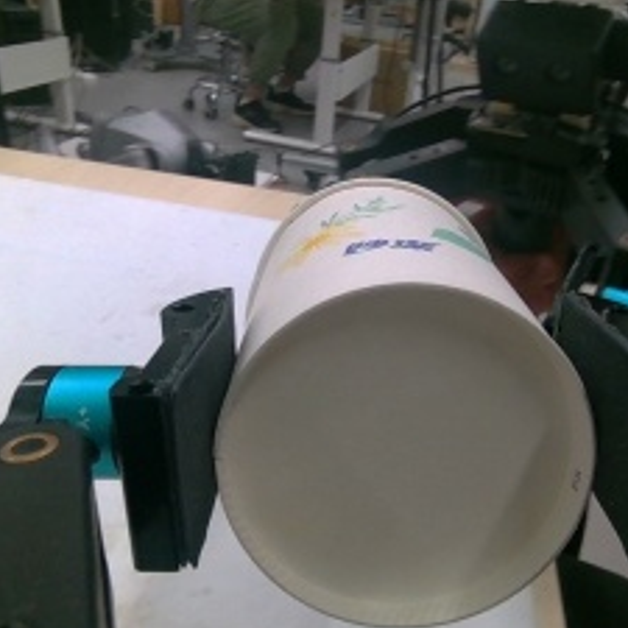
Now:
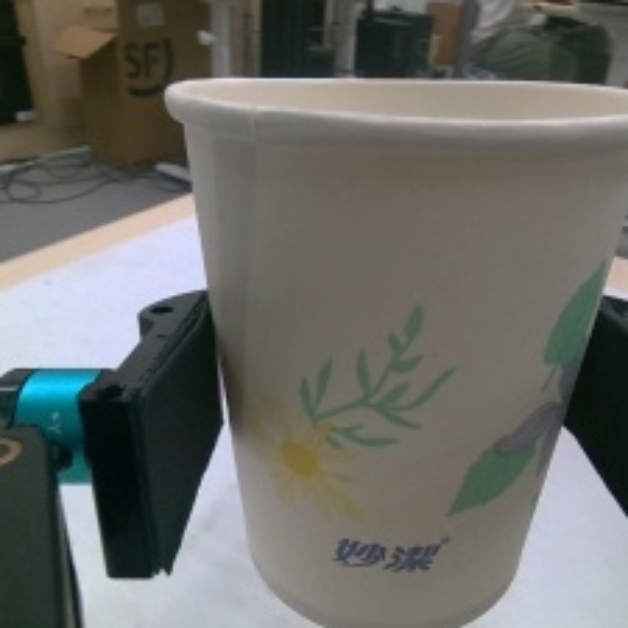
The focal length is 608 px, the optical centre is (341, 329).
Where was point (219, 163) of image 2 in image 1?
moved
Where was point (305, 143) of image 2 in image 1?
moved
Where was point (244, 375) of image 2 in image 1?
on the gripper
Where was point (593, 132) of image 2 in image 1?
moved
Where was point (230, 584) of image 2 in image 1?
out of view
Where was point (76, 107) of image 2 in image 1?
out of view
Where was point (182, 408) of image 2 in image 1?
on the gripper
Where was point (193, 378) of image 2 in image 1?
on the gripper
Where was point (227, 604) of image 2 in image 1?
out of view
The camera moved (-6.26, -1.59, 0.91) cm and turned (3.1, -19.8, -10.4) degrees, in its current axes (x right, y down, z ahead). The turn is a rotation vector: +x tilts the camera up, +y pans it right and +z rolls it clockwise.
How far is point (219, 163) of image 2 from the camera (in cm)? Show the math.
Same point in image 1: it moved, so can't triangulate
Estimated depth ≈ 6.5 cm
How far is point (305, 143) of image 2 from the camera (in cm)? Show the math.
Same point in image 1: it moved, so can't triangulate
Estimated depth ≈ 5.7 cm
